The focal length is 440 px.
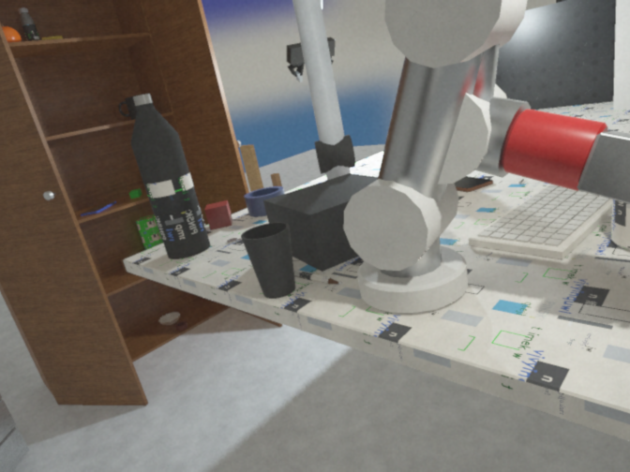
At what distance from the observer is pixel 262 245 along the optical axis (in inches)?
22.69

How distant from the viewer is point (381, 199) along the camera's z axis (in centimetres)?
47.5

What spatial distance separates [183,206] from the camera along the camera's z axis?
83.6 cm

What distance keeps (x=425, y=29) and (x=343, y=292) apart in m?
0.335

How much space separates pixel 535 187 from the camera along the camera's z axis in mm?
848

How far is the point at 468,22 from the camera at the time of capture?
36.5 cm

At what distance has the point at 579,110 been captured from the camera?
5.155ft

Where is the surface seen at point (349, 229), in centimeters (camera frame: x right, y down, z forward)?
(4.1, -0.7, 51.3)

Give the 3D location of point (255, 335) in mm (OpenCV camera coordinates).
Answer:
(-252, 425, 1860)

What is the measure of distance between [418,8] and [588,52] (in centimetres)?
161.8

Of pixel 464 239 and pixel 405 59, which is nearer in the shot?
pixel 405 59

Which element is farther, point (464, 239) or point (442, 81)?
point (464, 239)

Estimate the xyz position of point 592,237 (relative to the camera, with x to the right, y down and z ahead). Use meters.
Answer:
(0.382, 0.002, 0.599)

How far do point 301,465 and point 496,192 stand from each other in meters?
0.863

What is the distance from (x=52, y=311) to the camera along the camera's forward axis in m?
1.483

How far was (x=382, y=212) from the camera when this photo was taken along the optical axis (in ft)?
1.574

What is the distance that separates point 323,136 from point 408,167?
481mm

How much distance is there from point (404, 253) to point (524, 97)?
1.657 metres

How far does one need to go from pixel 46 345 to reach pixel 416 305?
153.2 centimetres

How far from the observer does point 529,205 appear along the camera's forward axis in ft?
2.344
